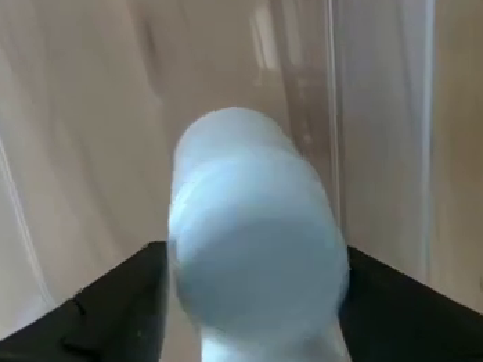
[request] Estimate the distance from the camera to the pill bottle near column 255, row 250. Use centimeters. Roughly is fine. Answer in a sentence.
[reply] The estimated depth of the pill bottle near column 255, row 250 from the camera is 9 centimeters.
